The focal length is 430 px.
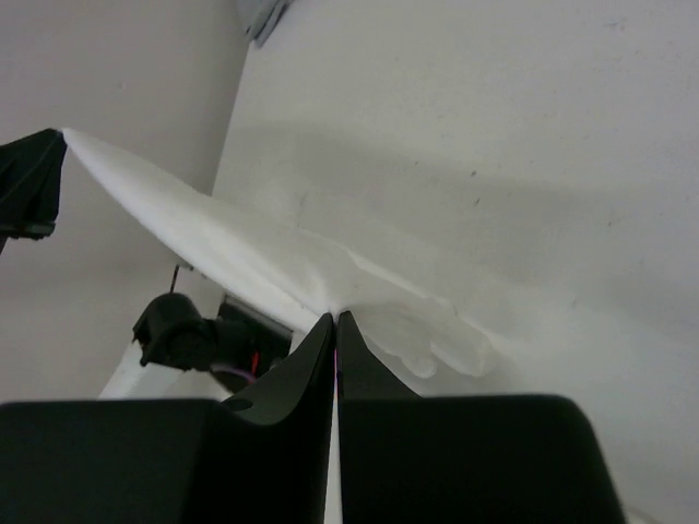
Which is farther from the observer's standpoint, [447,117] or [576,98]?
[447,117]

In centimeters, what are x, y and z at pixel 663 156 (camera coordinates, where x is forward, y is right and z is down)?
(27.9, 20.5, -7.2)

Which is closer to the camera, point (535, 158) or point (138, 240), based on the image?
point (535, 158)

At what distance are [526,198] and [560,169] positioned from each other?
0.032 m

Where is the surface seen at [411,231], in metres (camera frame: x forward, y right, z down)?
(0.422, 0.059, -0.033)

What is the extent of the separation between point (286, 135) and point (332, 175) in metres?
0.136

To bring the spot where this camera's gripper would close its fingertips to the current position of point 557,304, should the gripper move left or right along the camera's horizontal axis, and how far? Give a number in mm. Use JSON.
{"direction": "right", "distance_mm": 156}

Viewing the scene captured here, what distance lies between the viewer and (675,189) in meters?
0.272

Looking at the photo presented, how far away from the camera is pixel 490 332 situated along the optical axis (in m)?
0.347

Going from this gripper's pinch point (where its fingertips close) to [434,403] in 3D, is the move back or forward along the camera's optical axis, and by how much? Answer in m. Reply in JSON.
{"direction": "back", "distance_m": 0.116}

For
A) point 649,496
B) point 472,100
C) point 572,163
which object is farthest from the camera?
point 472,100

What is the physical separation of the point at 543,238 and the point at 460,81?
179 mm

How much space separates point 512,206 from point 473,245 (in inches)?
1.78

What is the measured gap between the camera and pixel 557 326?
31.1 centimetres

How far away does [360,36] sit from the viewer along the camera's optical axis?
1.727 feet

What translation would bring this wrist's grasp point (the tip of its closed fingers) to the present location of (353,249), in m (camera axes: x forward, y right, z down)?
(0.329, 0.007, -0.037)

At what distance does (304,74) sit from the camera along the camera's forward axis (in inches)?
23.82

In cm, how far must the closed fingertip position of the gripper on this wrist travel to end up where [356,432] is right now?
11.7

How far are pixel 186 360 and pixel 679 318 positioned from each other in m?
0.477

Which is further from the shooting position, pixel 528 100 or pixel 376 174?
pixel 376 174

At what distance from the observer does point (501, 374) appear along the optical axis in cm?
33.4

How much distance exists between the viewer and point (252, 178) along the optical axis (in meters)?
0.662

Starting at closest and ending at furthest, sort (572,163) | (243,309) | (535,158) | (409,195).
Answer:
(572,163)
(535,158)
(409,195)
(243,309)

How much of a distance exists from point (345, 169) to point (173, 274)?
0.481 meters

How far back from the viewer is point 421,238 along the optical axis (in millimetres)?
413

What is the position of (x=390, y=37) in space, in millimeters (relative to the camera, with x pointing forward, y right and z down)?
(486, 45, -260)

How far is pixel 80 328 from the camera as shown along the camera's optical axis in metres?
0.733
